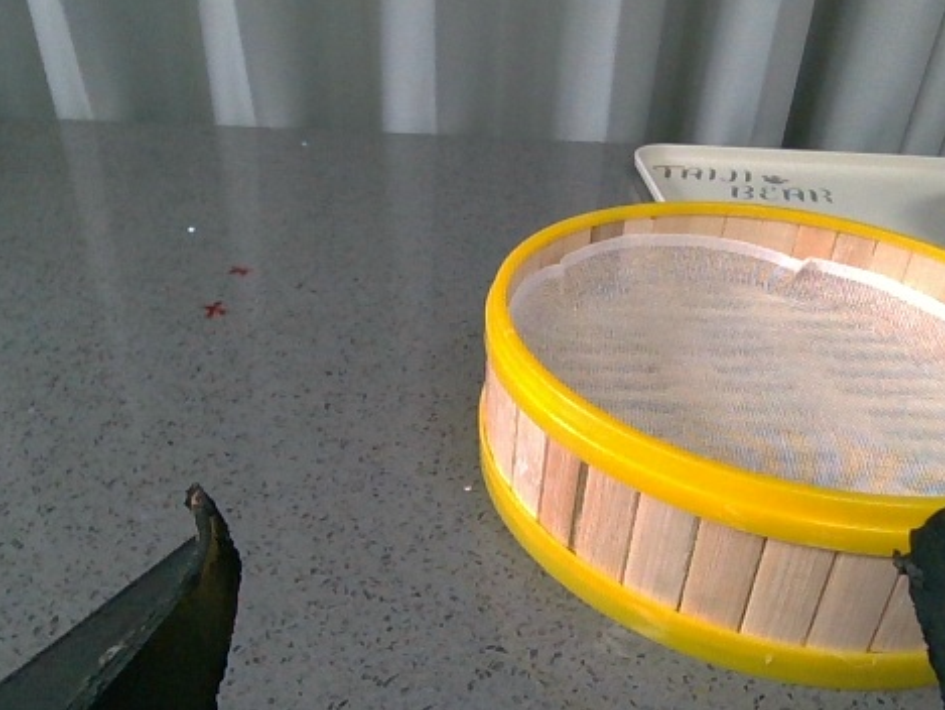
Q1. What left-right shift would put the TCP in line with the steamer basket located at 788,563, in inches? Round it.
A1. Right by 3 in

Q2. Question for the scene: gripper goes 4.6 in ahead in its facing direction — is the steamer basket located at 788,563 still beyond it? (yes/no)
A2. No

